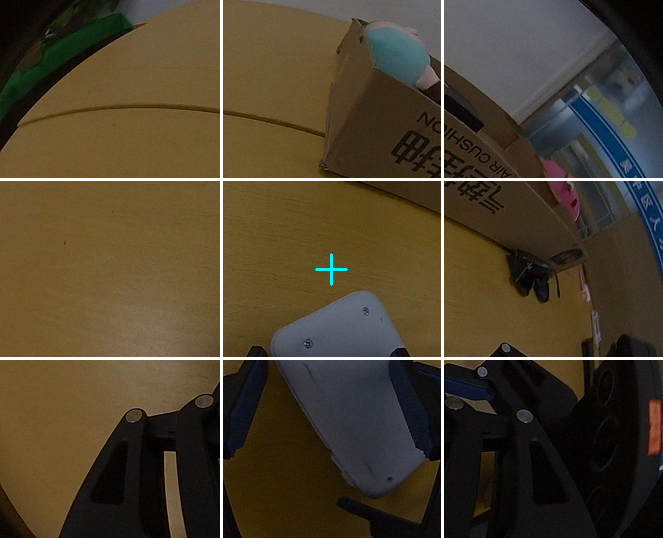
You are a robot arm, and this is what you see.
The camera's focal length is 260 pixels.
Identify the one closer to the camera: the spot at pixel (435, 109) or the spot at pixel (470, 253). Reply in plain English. I'd say the spot at pixel (435, 109).
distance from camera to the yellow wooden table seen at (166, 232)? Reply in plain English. Estimated at 12.3 centimetres.
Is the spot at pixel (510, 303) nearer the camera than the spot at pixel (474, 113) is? yep
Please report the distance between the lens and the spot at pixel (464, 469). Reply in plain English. Looks like 4.5 centimetres.
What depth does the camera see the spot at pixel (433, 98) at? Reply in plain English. Around 21.8 centimetres.
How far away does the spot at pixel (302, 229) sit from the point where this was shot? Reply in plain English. Its depth is about 15.6 centimetres.
